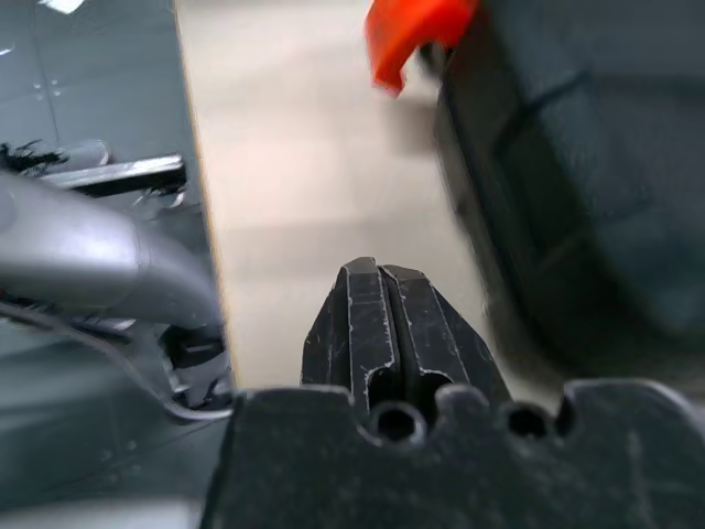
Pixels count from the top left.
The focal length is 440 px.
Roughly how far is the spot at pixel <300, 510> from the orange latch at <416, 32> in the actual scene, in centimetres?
13.1

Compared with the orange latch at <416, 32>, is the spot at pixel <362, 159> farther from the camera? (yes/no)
yes

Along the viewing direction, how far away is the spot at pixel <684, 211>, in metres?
0.090

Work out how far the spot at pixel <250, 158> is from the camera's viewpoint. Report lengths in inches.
6.0

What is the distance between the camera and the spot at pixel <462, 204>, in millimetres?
146

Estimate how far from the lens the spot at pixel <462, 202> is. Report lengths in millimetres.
146

